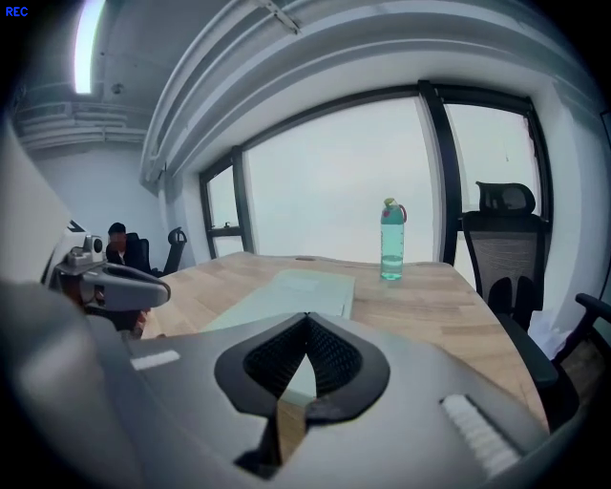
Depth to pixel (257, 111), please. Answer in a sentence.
The distance between the lens and pixel (257, 111) is 789 mm.
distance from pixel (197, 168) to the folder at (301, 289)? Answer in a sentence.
The distance of pixel (197, 168) from the folder at (301, 289) is about 2136 mm.
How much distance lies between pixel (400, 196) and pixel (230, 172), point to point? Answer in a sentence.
Taking depth into account, pixel (400, 196) and pixel (230, 172) are 1672 mm apart.
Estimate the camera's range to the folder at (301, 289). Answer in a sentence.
The folder at (301, 289) lies at roughly 341 mm from the camera.
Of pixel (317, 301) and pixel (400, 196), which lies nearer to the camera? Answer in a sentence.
Of pixel (400, 196) and pixel (317, 301), the one nearer the lens is pixel (317, 301).
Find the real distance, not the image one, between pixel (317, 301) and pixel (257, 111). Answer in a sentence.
Taking depth into account, pixel (317, 301) and pixel (257, 111) are 1234 mm apart.
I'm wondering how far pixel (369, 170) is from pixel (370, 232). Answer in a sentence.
distance from pixel (370, 232) to pixel (369, 170) is roughly 397 mm
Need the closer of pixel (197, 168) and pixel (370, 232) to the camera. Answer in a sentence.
Between pixel (197, 168) and pixel (370, 232), the one that comes first in depth is pixel (370, 232).
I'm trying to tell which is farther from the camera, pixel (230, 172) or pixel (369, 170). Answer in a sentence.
Between pixel (369, 170) and pixel (230, 172), the one that lies farther from the camera is pixel (230, 172).
